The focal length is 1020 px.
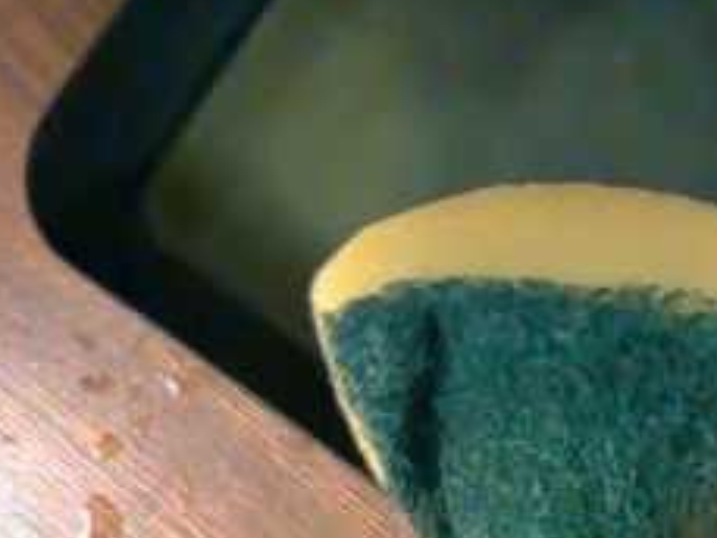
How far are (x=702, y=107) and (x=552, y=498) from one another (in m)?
0.193

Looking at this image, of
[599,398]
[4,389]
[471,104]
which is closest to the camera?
[599,398]

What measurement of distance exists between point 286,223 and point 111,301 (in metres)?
0.049

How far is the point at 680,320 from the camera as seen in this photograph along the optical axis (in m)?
0.071

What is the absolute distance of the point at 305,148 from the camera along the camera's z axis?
270mm

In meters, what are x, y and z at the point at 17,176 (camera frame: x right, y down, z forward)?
(-0.087, -0.024, 0.292)

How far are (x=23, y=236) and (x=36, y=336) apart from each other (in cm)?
2.7

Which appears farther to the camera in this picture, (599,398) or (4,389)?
(4,389)

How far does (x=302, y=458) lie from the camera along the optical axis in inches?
10.29

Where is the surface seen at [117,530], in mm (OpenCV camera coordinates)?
(-59, 66, 272)

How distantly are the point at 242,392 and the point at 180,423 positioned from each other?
1.8 centimetres

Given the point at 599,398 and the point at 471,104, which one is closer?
the point at 599,398

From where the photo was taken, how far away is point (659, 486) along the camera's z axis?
0.073 meters

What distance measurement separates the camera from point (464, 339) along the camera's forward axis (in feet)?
0.249

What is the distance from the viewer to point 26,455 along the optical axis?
11.02 inches

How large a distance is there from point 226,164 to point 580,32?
0.319 ft

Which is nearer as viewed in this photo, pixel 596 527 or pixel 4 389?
pixel 596 527

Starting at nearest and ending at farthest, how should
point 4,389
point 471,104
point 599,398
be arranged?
point 599,398
point 471,104
point 4,389

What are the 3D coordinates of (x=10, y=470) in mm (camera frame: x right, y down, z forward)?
(-86, 52, 280)

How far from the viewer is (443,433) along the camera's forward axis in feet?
0.256

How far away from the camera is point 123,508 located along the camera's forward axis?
0.272 meters

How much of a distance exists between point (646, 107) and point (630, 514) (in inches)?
7.54

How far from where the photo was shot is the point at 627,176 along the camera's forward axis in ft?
0.812
